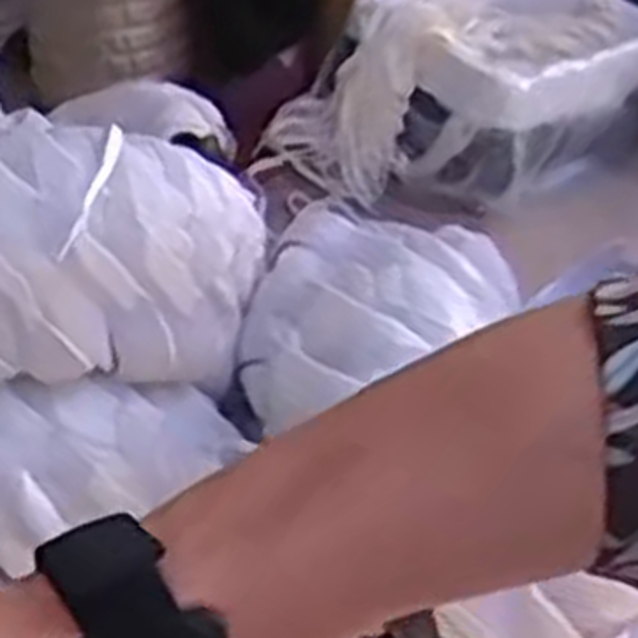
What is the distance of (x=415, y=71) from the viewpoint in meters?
1.557

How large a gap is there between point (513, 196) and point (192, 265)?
0.771 meters

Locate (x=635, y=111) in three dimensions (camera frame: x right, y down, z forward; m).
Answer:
(0.371, -0.243, 1.711)

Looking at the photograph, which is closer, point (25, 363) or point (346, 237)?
point (25, 363)

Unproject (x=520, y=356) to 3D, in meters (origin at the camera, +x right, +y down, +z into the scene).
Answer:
(0.047, 0.009, 0.331)

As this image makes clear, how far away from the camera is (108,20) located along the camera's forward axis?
1638mm

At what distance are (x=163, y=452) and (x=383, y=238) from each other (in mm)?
228

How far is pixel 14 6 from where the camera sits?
1840 millimetres

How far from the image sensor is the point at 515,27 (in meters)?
1.746

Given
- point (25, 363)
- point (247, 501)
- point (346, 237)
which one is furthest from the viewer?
point (346, 237)

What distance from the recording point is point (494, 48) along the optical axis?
5.640ft

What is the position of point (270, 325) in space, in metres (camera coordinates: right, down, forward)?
(-0.033, 0.004, 0.926)

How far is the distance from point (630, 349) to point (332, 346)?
0.562 metres

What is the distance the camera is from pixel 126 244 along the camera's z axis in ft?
2.787

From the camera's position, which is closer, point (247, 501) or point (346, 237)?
point (247, 501)

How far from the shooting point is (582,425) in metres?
0.310

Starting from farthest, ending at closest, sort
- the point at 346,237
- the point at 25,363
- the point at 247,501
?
1. the point at 346,237
2. the point at 25,363
3. the point at 247,501

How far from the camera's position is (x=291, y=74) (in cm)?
177.5

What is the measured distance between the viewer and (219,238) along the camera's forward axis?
911mm

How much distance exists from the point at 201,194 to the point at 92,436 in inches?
6.88

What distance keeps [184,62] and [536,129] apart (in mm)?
423

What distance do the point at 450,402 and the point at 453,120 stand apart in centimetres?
128.9
